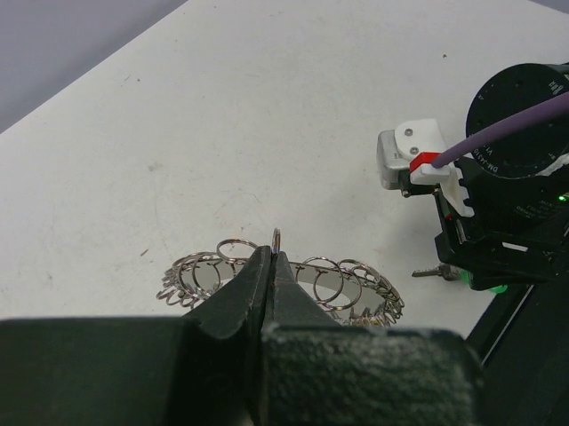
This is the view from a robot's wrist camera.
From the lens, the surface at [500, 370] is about 349 mm away.
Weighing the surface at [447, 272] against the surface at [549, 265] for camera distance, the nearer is the surface at [549, 265].
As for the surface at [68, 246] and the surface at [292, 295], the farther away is the surface at [68, 246].
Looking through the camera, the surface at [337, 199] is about 450 mm away.
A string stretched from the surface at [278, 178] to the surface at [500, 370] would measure 329 mm.
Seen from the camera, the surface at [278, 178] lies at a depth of 471 mm.
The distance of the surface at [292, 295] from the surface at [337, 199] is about 366 mm.
